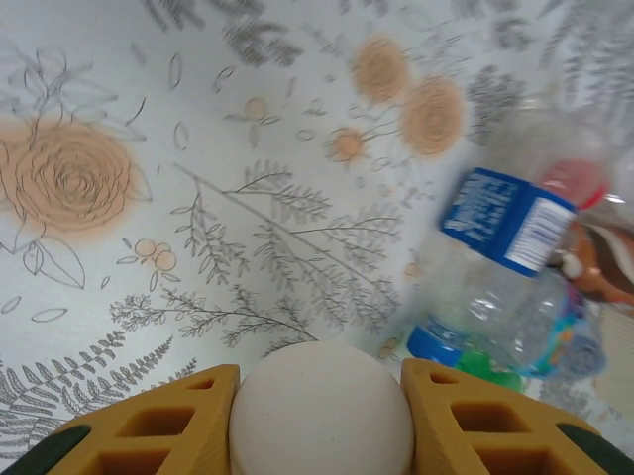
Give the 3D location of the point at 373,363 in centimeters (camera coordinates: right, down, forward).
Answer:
(1.4, 2.9, 9.0)

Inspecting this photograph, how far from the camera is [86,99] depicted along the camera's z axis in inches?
5.57

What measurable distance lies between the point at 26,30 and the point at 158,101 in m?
0.04

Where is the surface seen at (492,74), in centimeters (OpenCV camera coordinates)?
(10.1, -9.1, 21.6)

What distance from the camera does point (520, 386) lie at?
9.68 inches

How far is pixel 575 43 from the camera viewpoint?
235 mm

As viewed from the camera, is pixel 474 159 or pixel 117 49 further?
pixel 474 159

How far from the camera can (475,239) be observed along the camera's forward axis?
202 millimetres

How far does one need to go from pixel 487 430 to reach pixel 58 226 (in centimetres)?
15.9

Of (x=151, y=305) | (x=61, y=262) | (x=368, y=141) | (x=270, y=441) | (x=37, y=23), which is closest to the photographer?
(x=270, y=441)

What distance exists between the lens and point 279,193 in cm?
18.5

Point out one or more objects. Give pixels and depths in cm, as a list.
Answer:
- flowered cloth (198, 197): 17.0 cm

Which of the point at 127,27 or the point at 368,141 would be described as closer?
the point at 127,27

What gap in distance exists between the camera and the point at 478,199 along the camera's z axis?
0.677 ft

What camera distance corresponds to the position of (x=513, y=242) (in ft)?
0.62

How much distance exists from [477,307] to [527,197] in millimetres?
61

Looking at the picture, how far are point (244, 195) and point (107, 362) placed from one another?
9.9 cm

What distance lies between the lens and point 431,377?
3.19 inches
